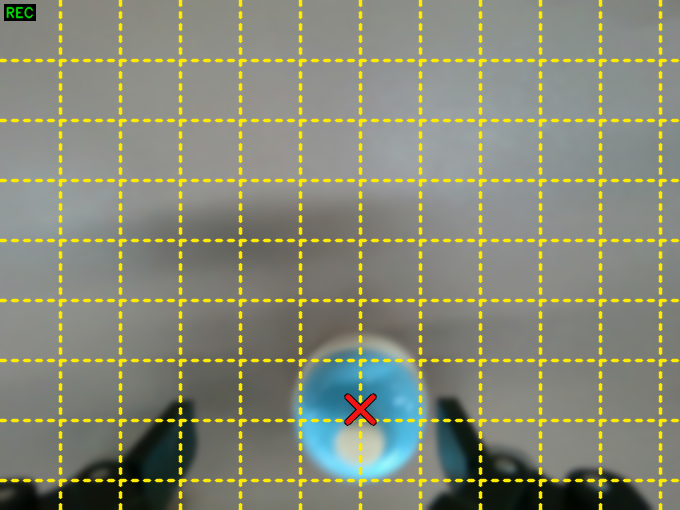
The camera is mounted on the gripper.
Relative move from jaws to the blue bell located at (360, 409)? 18 millimetres to the right, 4 millimetres down, 5 millimetres forward
